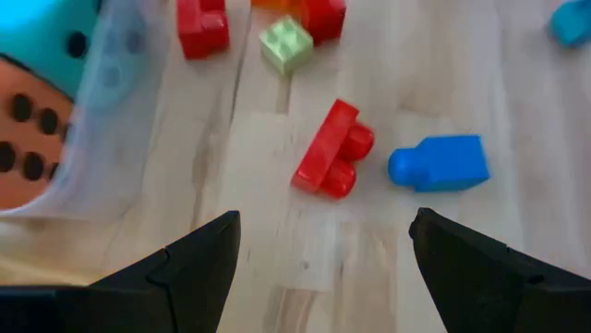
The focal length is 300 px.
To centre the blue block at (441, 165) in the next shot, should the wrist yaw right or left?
Right
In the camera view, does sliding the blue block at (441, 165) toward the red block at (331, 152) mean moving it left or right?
Left
